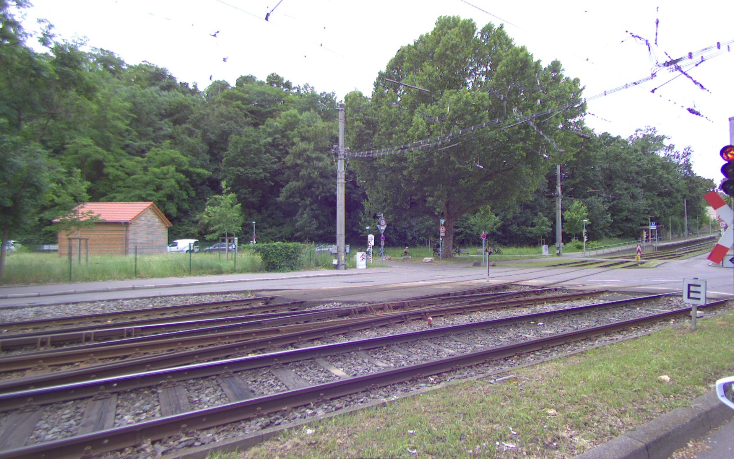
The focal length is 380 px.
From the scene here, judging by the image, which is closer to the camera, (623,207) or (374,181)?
(374,181)

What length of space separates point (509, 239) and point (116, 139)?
60399mm

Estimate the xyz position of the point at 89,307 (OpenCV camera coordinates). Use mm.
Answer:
(-6873, 1766, 9233)

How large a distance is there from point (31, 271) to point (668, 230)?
93601 mm

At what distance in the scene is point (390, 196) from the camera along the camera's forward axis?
39915mm

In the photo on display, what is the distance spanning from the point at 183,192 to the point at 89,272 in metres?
34.7

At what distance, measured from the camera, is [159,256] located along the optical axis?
72.7 ft

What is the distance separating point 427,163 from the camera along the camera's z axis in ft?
106

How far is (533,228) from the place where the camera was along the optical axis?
53305mm

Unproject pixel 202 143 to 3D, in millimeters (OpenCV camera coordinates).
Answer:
(-24620, -12504, 55273)

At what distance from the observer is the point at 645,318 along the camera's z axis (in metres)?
7.99

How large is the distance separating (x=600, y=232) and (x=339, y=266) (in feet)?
166

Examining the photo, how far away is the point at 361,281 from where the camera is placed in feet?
48.4

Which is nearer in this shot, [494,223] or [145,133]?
[494,223]

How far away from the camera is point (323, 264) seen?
26.0m

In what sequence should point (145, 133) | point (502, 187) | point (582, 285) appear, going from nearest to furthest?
point (582, 285)
point (502, 187)
point (145, 133)

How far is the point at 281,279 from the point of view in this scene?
699 inches

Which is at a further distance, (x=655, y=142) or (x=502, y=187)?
(x=655, y=142)

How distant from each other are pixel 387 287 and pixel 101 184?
51.1 metres

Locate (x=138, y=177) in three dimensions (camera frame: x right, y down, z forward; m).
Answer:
(-29.66, -6.74, 48.25)

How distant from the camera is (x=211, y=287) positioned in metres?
13.7

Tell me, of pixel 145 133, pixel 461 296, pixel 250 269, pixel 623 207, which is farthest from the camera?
pixel 623 207

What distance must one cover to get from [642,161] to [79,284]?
274 feet
